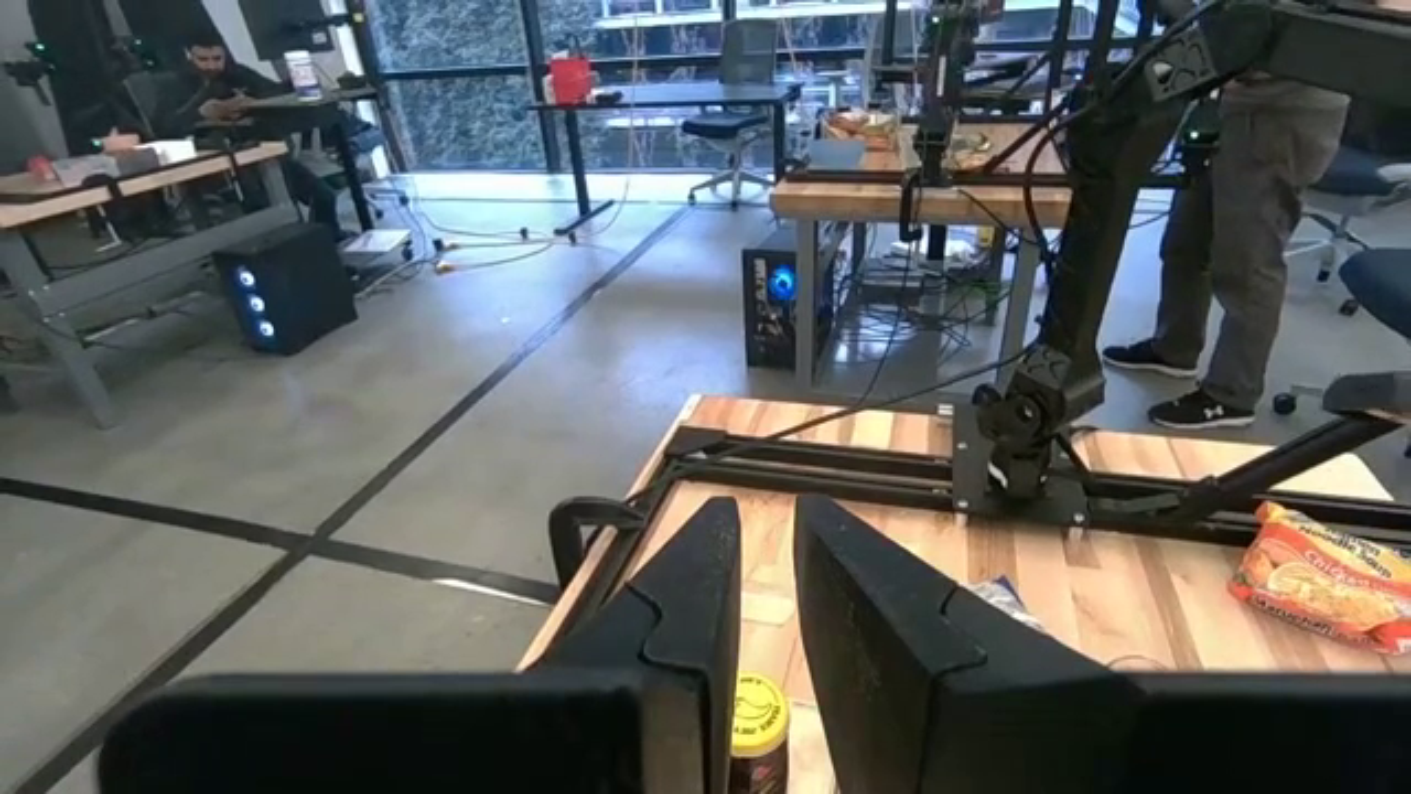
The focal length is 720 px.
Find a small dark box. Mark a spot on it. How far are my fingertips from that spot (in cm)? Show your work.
Where the fingertips would meet: pixel (776, 528), depth ≈ 11.0 cm
Small dark box: pixel (287, 283), depth ≈ 328.0 cm
Forward = object depth - fingertip depth = 328.0 - 11.0 = 317.0 cm
Right of the fingertips ≈ -196.4 cm
Down from the fingertips ≈ -57.6 cm
Total distance = sqrt(forward^2 + right^2 + down^2) = sqrt(317.0^2 + (-196.4)^2 + (-57.6)^2) = 377.3 cm
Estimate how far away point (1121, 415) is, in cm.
232.8
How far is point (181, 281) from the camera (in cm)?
332.6
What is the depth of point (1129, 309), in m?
2.939
